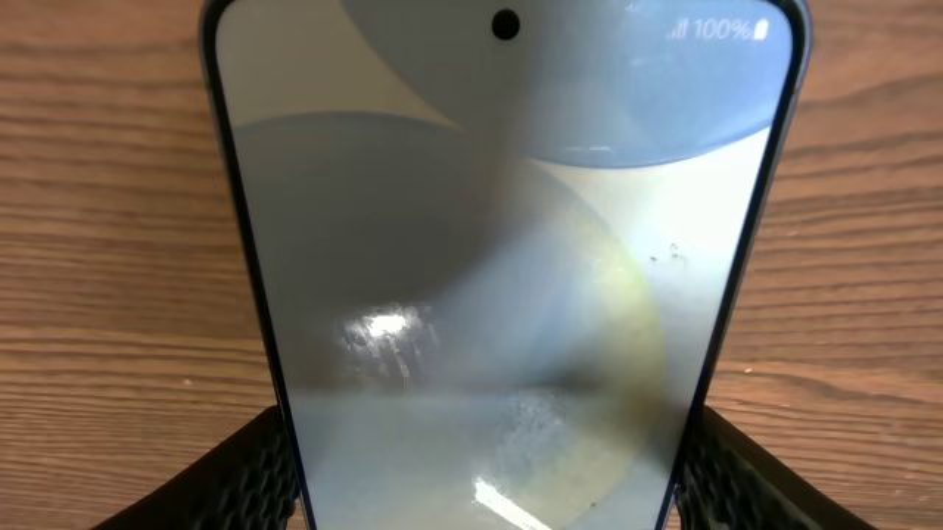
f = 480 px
The end effector points straight at the phone at (501, 252) after shifting 0.5 cm right and 4.3 cm up.
